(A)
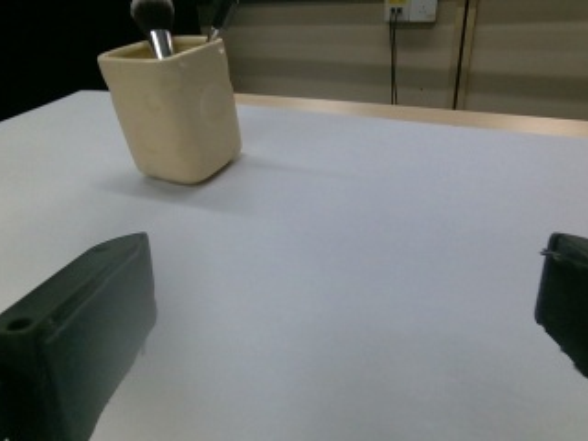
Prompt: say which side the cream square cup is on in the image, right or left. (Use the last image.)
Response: Left.

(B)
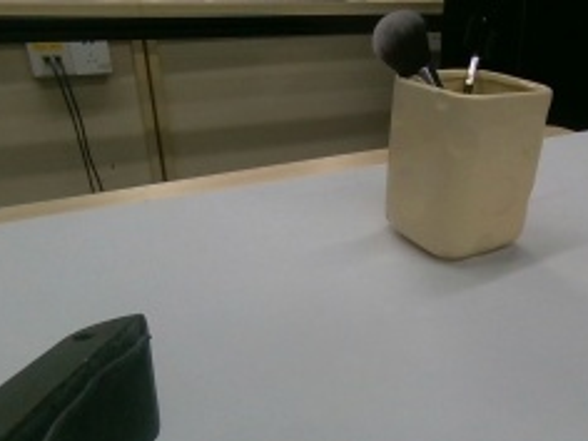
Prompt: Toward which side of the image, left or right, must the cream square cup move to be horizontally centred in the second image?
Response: Left.

